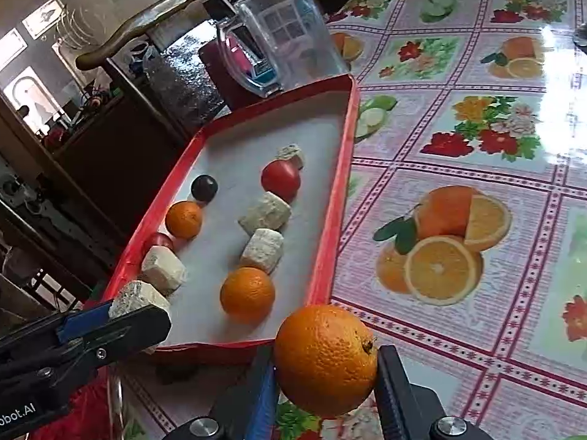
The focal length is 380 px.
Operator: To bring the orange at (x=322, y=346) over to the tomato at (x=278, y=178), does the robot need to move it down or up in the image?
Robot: up
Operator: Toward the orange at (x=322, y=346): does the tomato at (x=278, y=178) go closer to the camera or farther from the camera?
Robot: closer
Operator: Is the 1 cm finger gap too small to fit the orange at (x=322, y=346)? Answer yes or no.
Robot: yes
